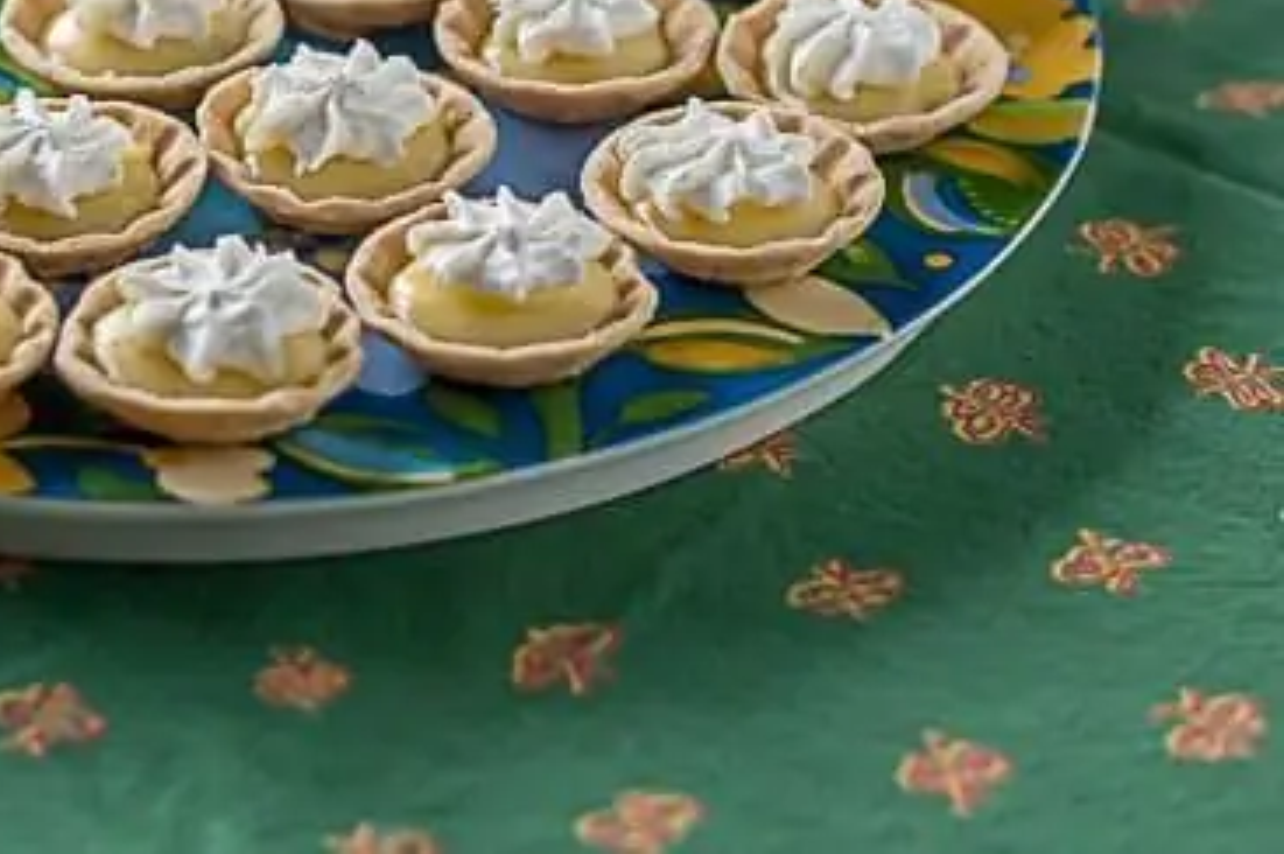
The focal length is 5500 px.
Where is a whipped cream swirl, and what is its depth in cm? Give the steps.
Location: (218, 309)
Edges: (103, 320), (323, 313)
Apparent size = √((323 − 103)² + (320 − 313)²) = 220 px
Real size ≈ 3.4 cm
Depth = focal length × real size / apparent size = 5500 × 3.4 / 220 = 85.0 cm
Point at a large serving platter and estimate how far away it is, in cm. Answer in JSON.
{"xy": [383, 421], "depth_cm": 85.0}
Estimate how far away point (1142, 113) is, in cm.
97.0
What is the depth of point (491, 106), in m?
0.941
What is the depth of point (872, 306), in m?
0.876
